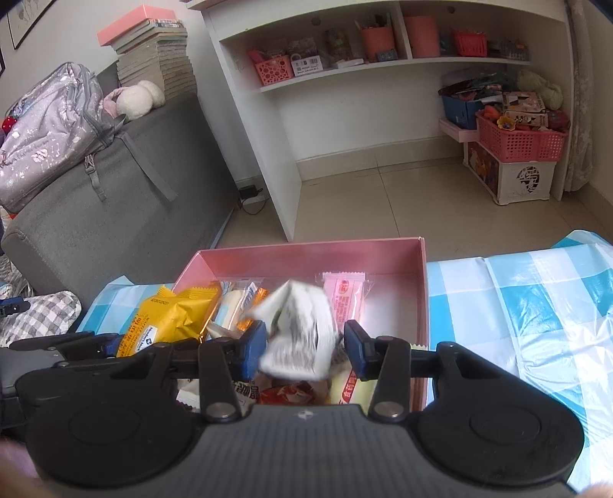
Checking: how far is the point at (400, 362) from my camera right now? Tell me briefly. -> Seen from the camera, the point at (400, 362) lies at a depth of 78 mm.
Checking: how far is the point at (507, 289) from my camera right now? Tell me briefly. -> Seen from the camera, the point at (507, 289) lies at a depth of 217 mm.
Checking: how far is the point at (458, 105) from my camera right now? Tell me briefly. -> Seen from the camera, the point at (458, 105) lies at a depth of 770 mm.
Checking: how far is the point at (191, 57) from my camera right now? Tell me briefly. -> Seen from the camera, the point at (191, 57) lies at a depth of 789 mm.
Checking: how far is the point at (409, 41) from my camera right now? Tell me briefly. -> Seen from the camera, the point at (409, 41) lies at a depth of 625 mm.
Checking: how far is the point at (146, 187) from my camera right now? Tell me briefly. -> Seen from the camera, the point at (146, 187) lies at a depth of 610 mm.
